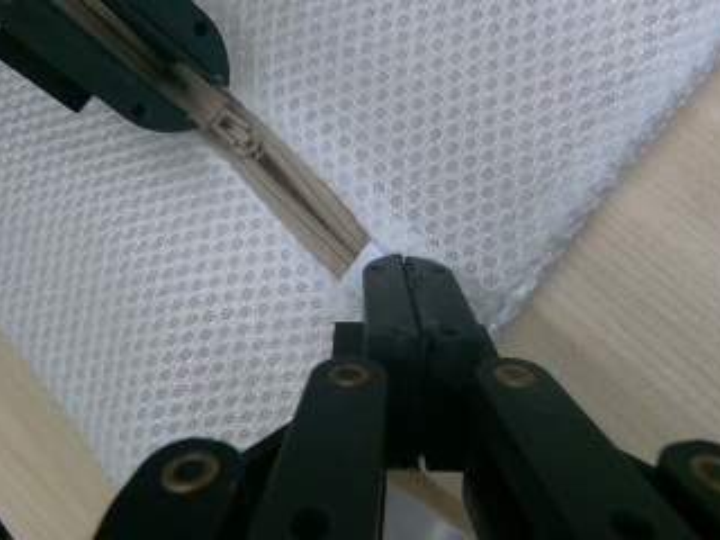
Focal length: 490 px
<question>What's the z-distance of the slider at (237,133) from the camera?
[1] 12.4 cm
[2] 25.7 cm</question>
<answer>[1]</answer>
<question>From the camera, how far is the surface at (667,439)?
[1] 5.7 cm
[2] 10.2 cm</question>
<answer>[2]</answer>
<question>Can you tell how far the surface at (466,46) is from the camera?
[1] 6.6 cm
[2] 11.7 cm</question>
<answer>[2]</answer>
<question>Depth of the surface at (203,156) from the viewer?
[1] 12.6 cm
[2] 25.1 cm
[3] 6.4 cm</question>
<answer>[1]</answer>
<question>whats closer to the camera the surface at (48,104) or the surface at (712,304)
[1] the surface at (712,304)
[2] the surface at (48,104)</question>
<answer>[1]</answer>
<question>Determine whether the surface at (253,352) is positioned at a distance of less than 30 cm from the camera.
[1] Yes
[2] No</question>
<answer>[1]</answer>
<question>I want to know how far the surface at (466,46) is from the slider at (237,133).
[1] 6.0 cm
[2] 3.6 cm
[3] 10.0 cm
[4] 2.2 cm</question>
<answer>[1]</answer>
